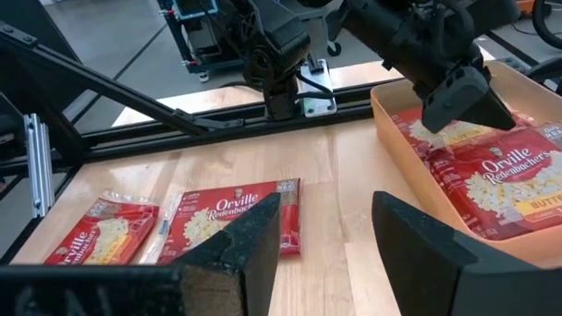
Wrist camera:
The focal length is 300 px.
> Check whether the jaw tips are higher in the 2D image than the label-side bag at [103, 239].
yes
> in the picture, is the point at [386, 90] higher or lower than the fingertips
higher
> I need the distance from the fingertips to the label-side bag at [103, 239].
0.356 meters
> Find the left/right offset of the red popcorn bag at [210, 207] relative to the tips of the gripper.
0.118 meters to the left
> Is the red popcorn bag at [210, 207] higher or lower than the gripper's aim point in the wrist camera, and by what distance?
0.136 meters down
